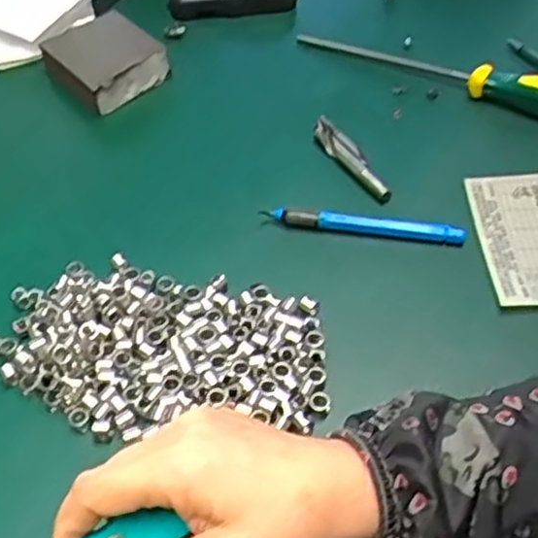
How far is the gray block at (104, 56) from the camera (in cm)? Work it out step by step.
Edge pixels: (61, 86), (150, 35)
Actual size ~ 7.8 cm
Size in pixels = sqrt((150 - 61)**2 + (86 - 35)**2) = 103 px
Focal length ~ 740 px
Depth = focal length * actual size / size in pixels = 740 * 7.8 / 103 = 56.0 cm
